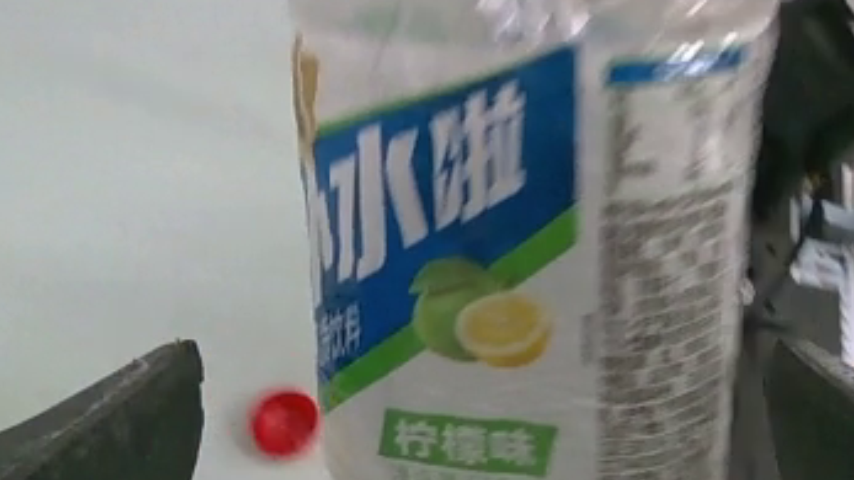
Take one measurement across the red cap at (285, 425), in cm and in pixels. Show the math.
Physical size ≈ 3.2 cm
Opposite edges: (285, 390), (285, 456)
Size in the image = 456 - 390 = 66 px
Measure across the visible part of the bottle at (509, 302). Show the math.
Physical size ≈ 6.0 cm
Opposite edges: (316, 302), (737, 302)
Size in the image = 737 - 316 = 421 px
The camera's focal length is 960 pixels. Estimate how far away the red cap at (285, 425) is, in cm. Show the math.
Depth = focal length * physical size / size in the image = 960 * 3.2 / 66 = 46.5 cm
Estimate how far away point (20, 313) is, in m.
0.451
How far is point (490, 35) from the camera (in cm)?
11.4
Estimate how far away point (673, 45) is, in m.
0.111
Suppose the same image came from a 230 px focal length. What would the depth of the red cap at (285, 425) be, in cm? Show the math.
Depth = focal length * physical size / size in the image = 230 * 3.2 / 66 = 11.2 cm
